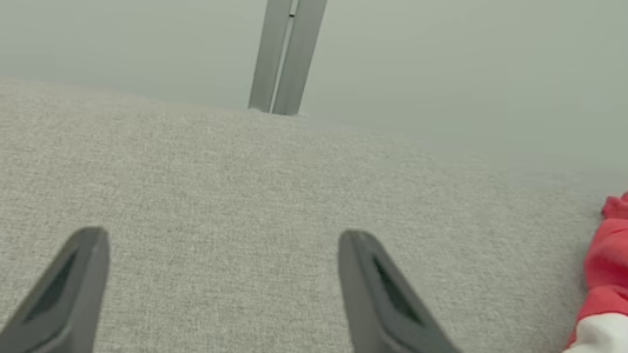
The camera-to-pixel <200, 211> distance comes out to 318 mm.
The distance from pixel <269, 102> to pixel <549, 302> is 572 mm.
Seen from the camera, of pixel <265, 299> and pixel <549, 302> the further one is pixel <549, 302>.
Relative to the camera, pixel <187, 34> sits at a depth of 768 mm.
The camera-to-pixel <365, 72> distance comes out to 840 mm.
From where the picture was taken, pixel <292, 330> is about 256 mm away.
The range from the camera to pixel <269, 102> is 834 mm.
